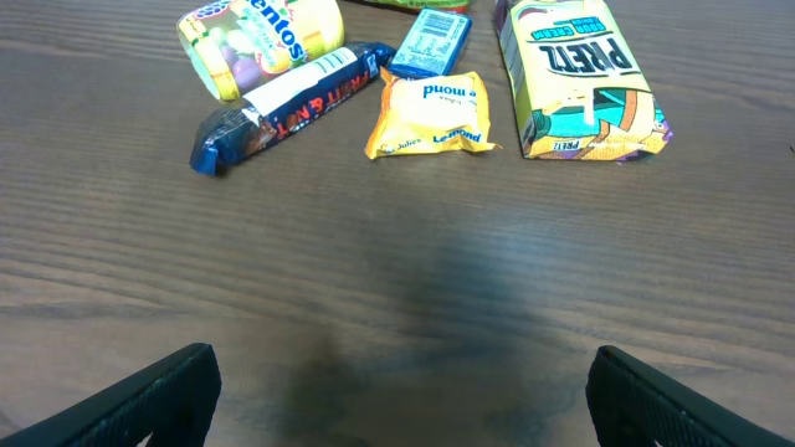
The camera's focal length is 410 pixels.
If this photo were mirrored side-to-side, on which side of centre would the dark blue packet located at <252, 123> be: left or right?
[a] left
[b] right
[b]
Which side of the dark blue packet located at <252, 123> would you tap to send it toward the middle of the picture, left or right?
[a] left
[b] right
[a]
